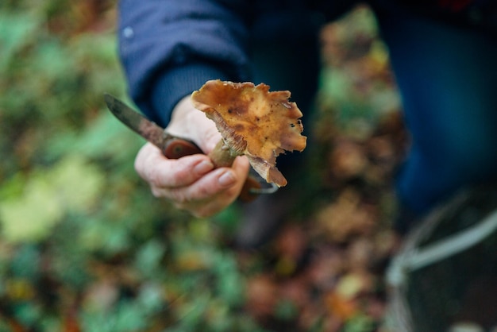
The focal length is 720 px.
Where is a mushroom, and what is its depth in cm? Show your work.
Location: (252, 125)
Edges: (202, 86), (302, 150)
Size in pixels = sqrt((302 - 202)**2 + (150 - 86)**2) = 119 px
Physical size ~ 9.8 cm
Depth = focal length * physical size / size in pixels = 720 * 9.8 / 119 = 59.3 cm
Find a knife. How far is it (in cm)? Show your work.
Location: (172, 143)
Edges: (104, 97), (272, 192)
Size in pixels = sqrt((272 - 104)**2 + (192 - 97)**2) = 193 px
Physical size ~ 18.0 cm
Depth = focal length * physical size / size in pixels = 720 * 18.0 / 193 = 67.2 cm
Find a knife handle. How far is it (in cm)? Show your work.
Location: (193, 148)
Edges: (164, 139), (257, 194)
Size in pixels = sqrt((257 - 164)**2 + (194 - 139)**2) = 108 px
Physical size ~ 10.2 cm
Depth = focal length * physical size / size in pixels = 720 * 10.2 / 108 = 68.0 cm
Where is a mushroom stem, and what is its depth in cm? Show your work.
Location: (221, 155)
Edges: (217, 144), (227, 166)
Size in pixels = sqrt((227 - 217)**2 + (166 - 144)**2) = 24 px
Physical size ~ 2.2 cm
Depth = focal length * physical size / size in pixels = 720 * 2.2 / 24 = 66.0 cm
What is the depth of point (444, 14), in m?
1.00
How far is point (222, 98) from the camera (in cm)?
58.3
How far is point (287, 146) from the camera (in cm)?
60.4
